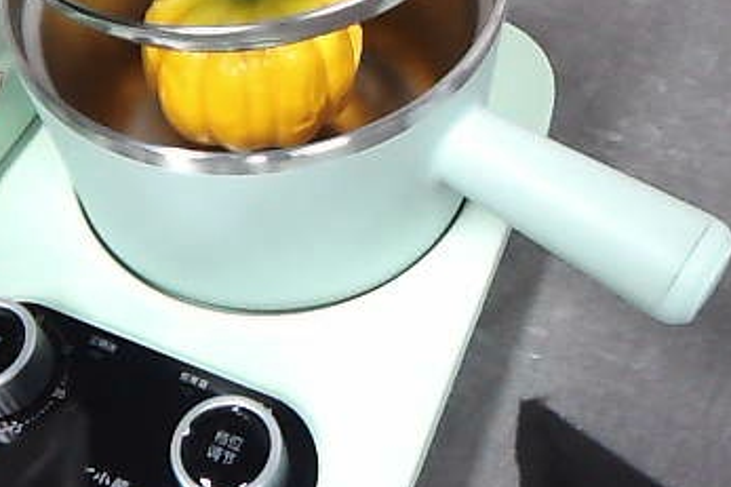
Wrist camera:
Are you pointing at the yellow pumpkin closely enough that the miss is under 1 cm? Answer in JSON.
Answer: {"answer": false}
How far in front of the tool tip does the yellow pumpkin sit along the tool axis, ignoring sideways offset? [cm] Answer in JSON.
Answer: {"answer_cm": 21.5}
